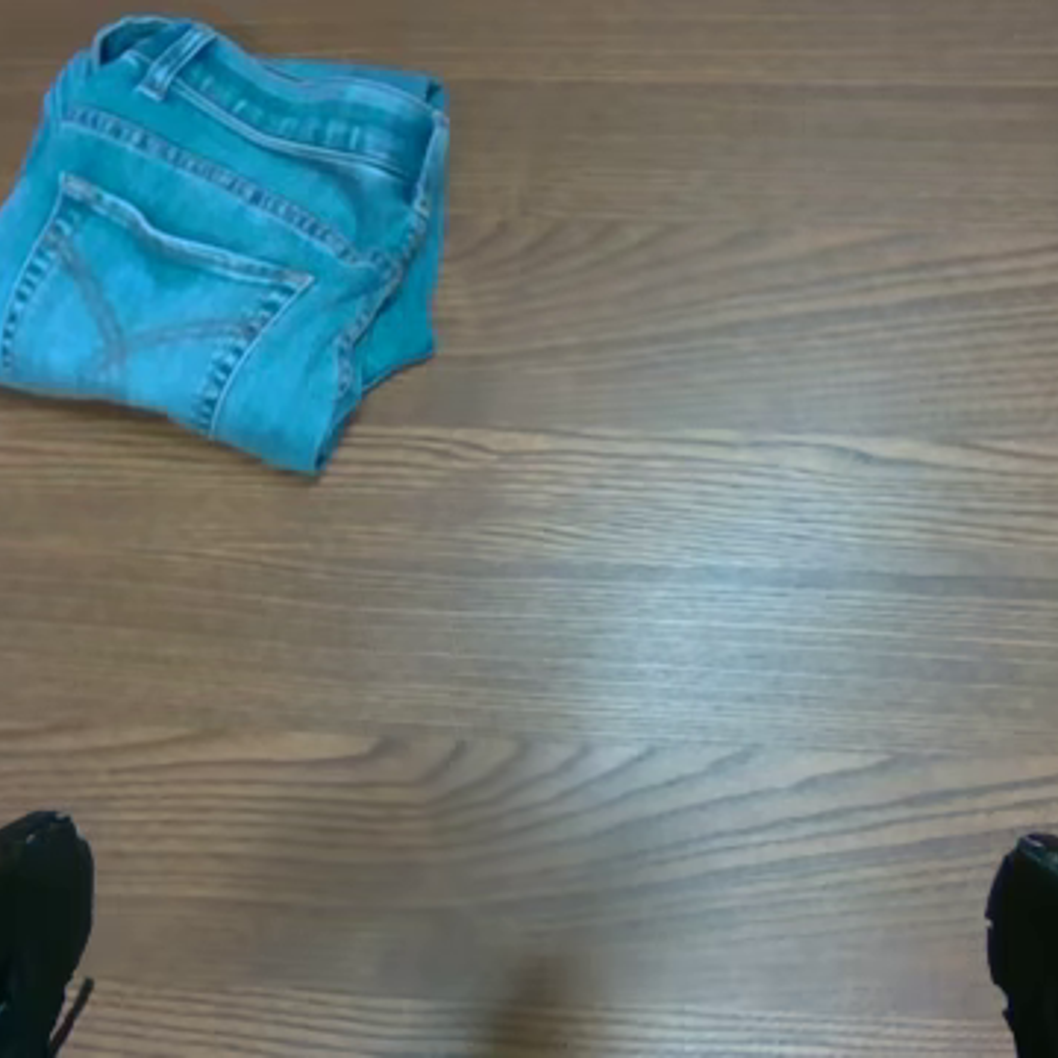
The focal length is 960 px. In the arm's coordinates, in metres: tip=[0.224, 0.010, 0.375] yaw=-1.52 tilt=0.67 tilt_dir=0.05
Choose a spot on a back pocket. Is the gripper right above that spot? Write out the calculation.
Back pocket: pixel (142, 307)
Spot straight below the gripper: (541, 768)
Gap right in the picture ≈ -0.199 m
Gap up in the picture ≈ 0.221 m
Picture right, in the arm's axes = (cos(yaw), sin(yaw)) = (cos(-1.52), sin(-1.52)) = (0.051, -0.999)
Picture up, in the arm's axes = (-sin(yaw), cos(yaw)) = (0.999, 0.051)
Move = gap right × picture right + gap up × picture up = -0.199 × (0.051, -0.999) + 0.221 × (0.999, 0.051) = (0.211, 0.210) m
Target = tip + move = (0.224, 0.010) + (0.211, 0.210) = (0.435, 0.220) m
Distance to move = √(0.211² + 0.210²) = 0.298 m
Lined up (within 0.02 m)? 0.298 ≥ 0.02, so no
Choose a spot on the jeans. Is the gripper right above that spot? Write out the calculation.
Jeans: pixel (201, 277)
Spot straight below the gripper: (541, 768)
Gap right in the picture ≈ -0.171 m
Gap up in the picture ≈ 0.237 m
Picture right, in the arm's axes = (cos(yaw), sin(yaw)) = (cos(-1.52), sin(-1.52)) = (0.051, -0.999)
Picture up, in the arm's axes = (-sin(yaw), cos(yaw)) = (0.999, 0.051)
Move = gap right × picture right + gap up × picture up = -0.171 × (0.051, -0.999) + 0.237 × (0.999, 0.051) = (0.228, 0.183) m
Target = tip + move = (0.224, 0.010) + (0.228, 0.183) = (0.452, 0.193) m
Distance to move = √(0.228² + 0.183²) = 0.292 m
Lined up (within 0.02 m)? 0.292 ≥ 0.02, so no
